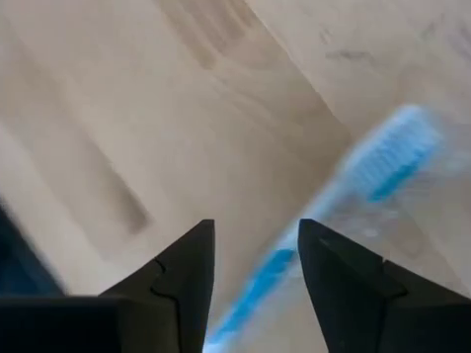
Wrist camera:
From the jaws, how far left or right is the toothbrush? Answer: 1.7 inches to the right
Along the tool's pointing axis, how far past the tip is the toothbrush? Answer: 0.3 inches
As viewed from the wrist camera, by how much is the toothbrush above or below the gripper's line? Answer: 0.9 inches up
